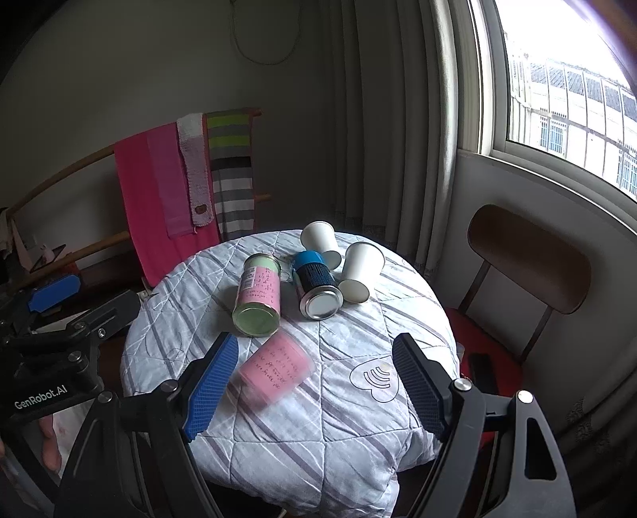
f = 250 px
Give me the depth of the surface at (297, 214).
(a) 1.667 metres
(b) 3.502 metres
(a)
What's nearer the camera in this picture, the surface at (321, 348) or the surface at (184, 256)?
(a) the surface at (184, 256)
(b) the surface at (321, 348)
(b)
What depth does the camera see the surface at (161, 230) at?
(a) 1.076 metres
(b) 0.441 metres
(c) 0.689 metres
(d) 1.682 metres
(a)
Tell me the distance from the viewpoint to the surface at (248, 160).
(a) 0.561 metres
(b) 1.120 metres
(b)
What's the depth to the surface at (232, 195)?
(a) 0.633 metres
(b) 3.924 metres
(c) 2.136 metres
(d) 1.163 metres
(d)
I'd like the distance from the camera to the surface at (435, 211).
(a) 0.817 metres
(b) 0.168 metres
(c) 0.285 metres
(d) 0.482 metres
(a)
